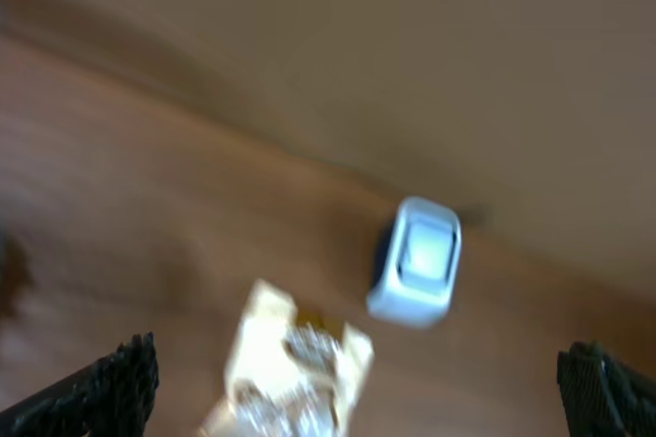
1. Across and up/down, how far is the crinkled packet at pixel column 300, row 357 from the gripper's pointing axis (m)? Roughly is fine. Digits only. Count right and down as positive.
[-0.06, 0.23]
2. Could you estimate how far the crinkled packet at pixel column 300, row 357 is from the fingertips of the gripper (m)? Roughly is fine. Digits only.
0.34
